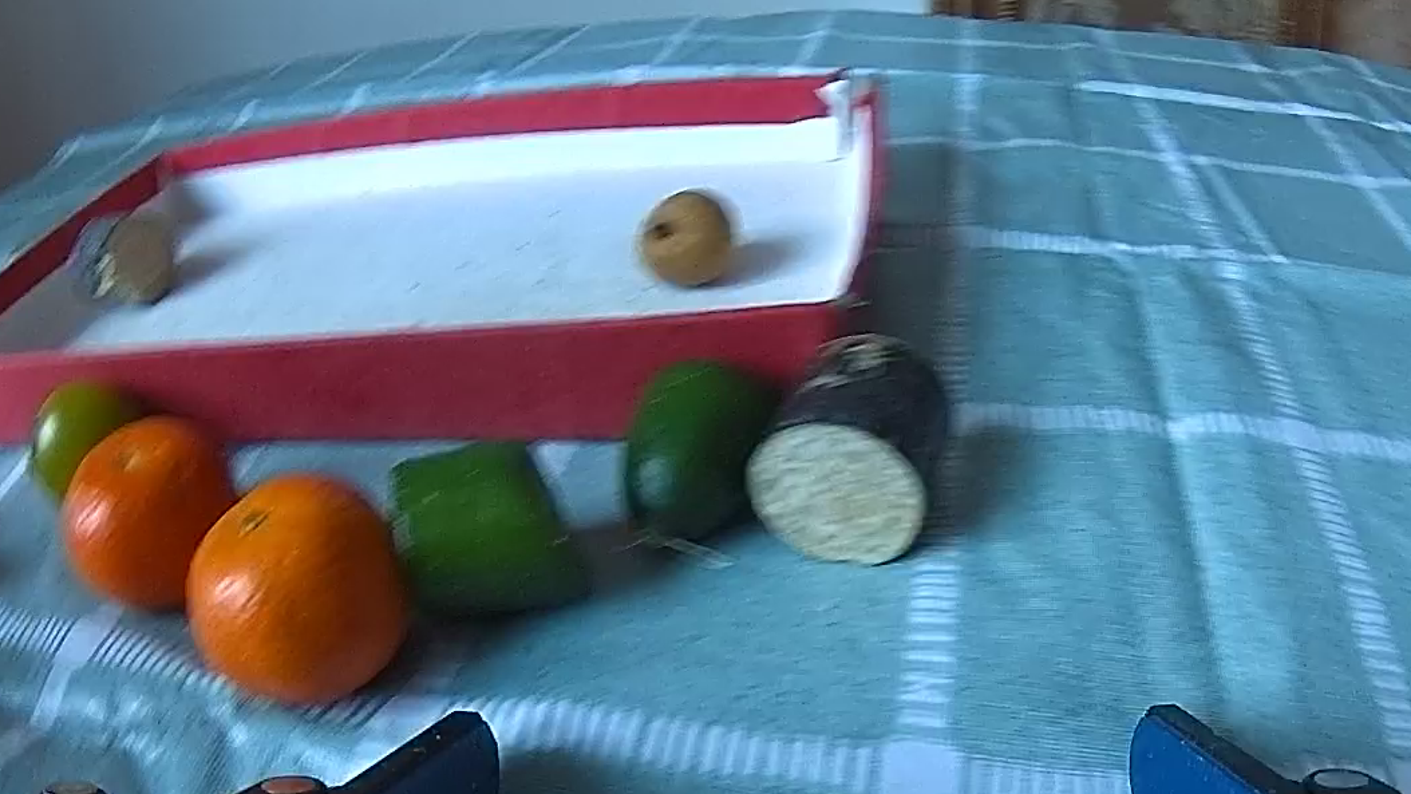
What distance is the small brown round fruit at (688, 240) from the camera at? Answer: Its depth is about 11.1 inches.
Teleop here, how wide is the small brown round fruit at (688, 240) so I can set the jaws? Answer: It measures about 1.1 inches.
